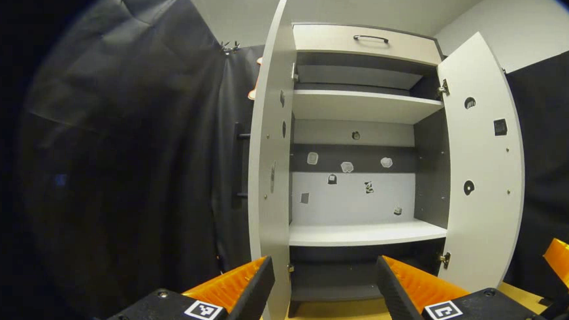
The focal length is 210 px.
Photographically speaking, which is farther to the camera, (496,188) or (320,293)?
(320,293)

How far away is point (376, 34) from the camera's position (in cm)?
51.8

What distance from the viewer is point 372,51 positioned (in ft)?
1.674

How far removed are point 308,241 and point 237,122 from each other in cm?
71.2

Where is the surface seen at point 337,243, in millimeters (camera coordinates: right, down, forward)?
(130, 249, 490)

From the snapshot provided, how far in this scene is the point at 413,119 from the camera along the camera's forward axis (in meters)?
0.656

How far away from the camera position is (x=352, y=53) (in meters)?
0.526

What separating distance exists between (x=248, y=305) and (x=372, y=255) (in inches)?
32.16

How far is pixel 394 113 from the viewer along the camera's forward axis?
62.4 cm

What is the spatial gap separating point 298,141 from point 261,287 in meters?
0.700

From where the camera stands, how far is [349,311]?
0.511 meters

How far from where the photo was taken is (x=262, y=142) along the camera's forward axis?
0.285m

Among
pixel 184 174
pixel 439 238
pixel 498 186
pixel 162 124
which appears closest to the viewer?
pixel 498 186

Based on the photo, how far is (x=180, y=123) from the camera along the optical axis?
2.398ft

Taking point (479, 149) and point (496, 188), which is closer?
point (496, 188)

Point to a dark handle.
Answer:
(370, 38)

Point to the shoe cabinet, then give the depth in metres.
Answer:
(362, 132), 0.759 metres

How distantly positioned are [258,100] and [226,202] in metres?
0.780

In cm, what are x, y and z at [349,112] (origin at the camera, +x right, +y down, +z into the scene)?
(21.6, -18.8, 66.5)
